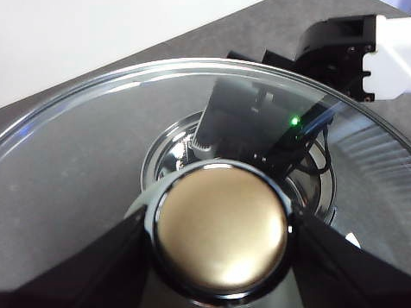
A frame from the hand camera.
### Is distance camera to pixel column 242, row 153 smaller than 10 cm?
No.

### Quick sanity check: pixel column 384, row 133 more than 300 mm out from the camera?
No.

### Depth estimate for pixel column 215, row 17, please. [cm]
Roughly 97.8 cm from the viewpoint.

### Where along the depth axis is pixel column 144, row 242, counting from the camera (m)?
Roughly 0.115 m from the viewpoint.

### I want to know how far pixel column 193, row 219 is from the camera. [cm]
Depth: 10.9 cm.

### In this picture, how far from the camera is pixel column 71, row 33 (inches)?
That's 30.0 in.

